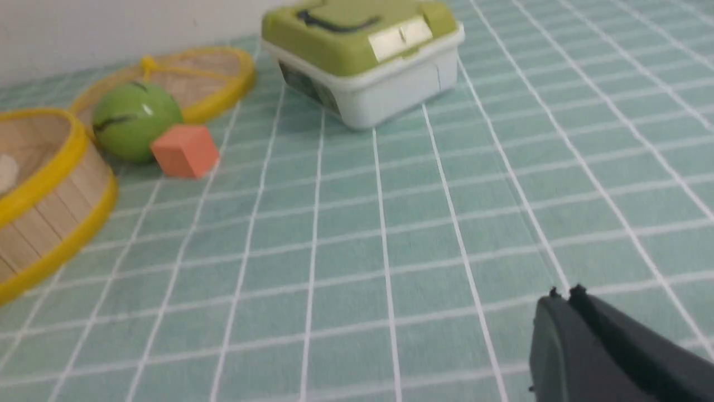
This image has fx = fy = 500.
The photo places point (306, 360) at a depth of 10.8 inches.
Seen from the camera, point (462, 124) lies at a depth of 17.4 inches.
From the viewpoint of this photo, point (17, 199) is 13.8 inches away.
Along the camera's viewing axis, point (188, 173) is 17.8 inches out.
